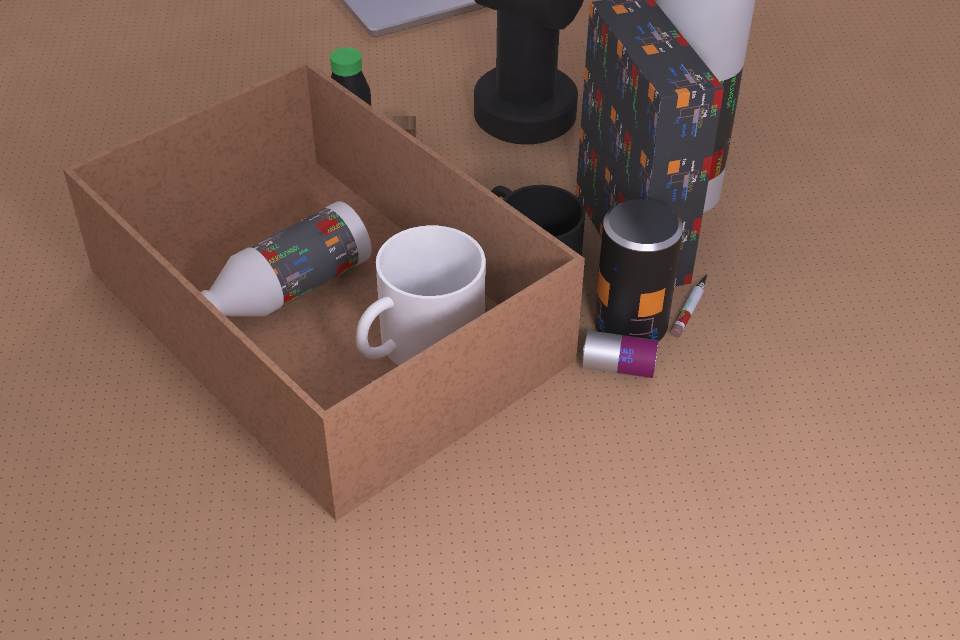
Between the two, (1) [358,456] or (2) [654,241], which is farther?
(2) [654,241]

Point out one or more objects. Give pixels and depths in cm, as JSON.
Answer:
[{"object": "box", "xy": [646, 119], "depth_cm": 103.8}, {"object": "can", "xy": [637, 269], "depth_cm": 103.4}]

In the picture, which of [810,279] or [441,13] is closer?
[810,279]

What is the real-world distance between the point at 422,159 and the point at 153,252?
25.5 centimetres

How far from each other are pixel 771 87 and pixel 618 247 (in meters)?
0.468

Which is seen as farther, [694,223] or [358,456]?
[694,223]

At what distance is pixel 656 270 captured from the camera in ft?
3.399

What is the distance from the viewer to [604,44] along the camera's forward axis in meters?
1.094

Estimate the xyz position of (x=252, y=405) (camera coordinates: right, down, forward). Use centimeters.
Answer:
(-18.0, 6.8, 99.4)

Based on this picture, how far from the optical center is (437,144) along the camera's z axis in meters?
1.317

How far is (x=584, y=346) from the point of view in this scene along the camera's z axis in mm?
1076

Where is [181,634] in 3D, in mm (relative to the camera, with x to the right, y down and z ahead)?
(-214, 225, 899)

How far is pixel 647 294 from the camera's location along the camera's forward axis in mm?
1053

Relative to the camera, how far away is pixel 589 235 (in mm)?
1213

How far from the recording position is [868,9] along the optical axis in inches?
59.62

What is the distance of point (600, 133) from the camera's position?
1.151 m

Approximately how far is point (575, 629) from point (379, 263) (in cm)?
34.2

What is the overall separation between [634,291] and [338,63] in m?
0.367
